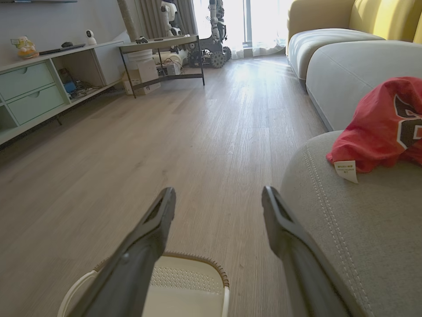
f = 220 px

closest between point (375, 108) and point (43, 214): point (375, 108)
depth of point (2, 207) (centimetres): 100
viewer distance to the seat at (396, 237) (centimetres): 22
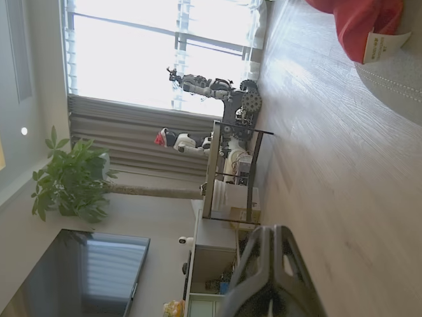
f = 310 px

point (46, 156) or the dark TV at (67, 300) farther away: point (46, 156)
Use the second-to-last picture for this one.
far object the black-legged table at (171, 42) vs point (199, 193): black-legged table at (171, 42)
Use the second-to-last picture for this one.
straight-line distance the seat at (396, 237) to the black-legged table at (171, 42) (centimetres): 228
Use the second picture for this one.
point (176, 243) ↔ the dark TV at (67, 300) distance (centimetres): 99
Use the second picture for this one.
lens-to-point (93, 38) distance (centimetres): 405
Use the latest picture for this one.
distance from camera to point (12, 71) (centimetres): 379
